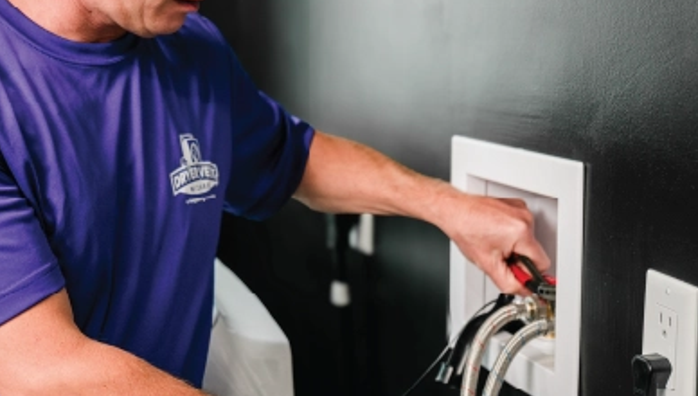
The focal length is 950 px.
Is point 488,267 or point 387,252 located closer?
point 488,267

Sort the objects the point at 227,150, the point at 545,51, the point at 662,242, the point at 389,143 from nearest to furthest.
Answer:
the point at 662,242 → the point at 545,51 → the point at 227,150 → the point at 389,143

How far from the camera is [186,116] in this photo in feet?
4.05

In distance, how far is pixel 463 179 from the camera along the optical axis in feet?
4.35

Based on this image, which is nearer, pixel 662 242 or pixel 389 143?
pixel 662 242

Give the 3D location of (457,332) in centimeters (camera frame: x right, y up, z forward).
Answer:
(14, -17, 125)

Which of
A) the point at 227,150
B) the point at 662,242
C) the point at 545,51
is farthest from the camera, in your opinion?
the point at 227,150

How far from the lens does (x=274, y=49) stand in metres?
2.23

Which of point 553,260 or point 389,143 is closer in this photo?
point 553,260

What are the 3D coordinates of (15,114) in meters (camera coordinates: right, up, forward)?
(-0.37, 0.09, 1.03)

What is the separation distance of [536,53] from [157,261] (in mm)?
528

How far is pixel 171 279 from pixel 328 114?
79cm

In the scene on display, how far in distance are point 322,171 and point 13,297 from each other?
598mm

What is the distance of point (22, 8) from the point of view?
3.57 feet

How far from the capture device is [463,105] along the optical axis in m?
1.33

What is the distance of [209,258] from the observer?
1.28 meters

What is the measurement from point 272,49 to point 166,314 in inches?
45.2

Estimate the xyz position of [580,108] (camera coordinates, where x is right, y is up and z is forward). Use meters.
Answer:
(0.25, 0.10, 1.05)

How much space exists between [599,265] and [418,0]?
556 mm

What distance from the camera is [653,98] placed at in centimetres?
93

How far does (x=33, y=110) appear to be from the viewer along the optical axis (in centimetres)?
104

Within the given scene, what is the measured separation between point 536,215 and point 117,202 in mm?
513

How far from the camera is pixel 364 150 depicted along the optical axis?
1402 millimetres
